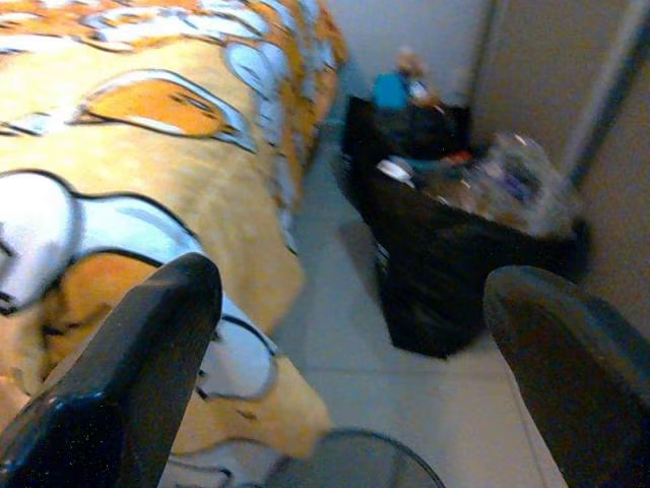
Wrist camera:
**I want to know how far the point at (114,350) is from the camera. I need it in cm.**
Depth: 6.2 centimeters.

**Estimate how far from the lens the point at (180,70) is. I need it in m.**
It's roughly 0.549 meters from the lens.

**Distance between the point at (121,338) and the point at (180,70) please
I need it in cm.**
They're about 56.5 centimeters apart.

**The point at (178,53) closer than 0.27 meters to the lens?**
No.

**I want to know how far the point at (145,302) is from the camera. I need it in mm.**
I'd say 74 millimeters.

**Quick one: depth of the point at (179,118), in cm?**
It's roughly 47.3 centimeters from the lens.

